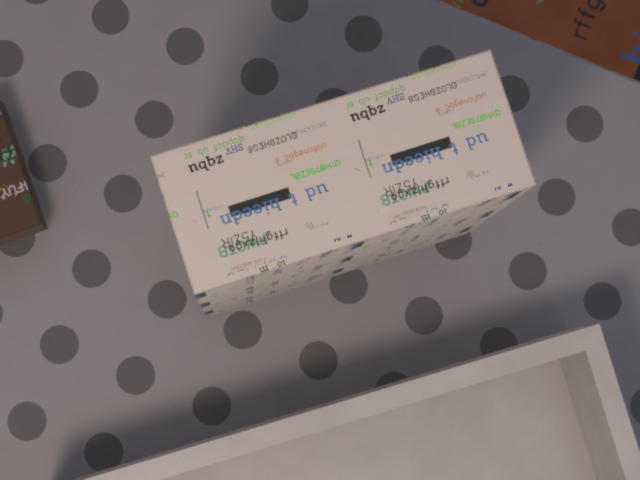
Does the camera see pixel x=583, y=90 from a shorter distance than pixel x=638, y=7?
Answer: Yes
Pixel x=98, y=335 vs the box located at x=343, y=182, which is nearer the lens?
Answer: The box located at x=343, y=182, it seems.
Let me check the distance from pixel x=98, y=335 to the box located at x=343, y=182.
Answer: That's roughly 24.7cm.
From where the camera stands, is pixel x=431, y=118 or pixel x=213, y=354 closer?
Answer: The nearer one is pixel x=431, y=118.
How far is pixel x=413, y=239 away from pixel x=638, y=7?
Answer: Roughly 96.4cm.
Find the distance between pixel x=413, y=239 and the camera.
Answer: Approximately 75.2cm.
Does pixel x=355, y=247 fall at a range of less than 29cm from the camera?
Answer: No
